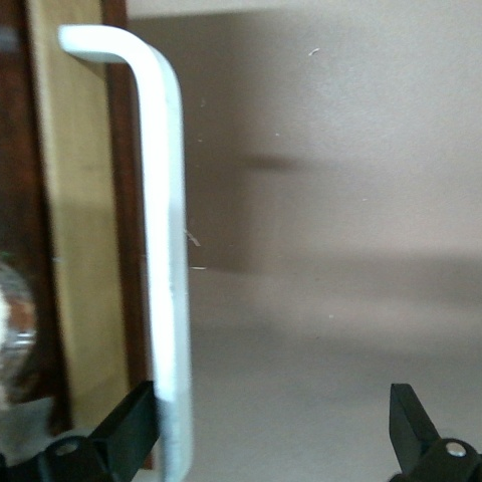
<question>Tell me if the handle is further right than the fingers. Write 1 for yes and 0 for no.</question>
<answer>0</answer>
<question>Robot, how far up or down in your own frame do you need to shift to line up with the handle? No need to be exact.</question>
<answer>13 cm up</answer>
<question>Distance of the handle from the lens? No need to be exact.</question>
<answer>12 cm</answer>
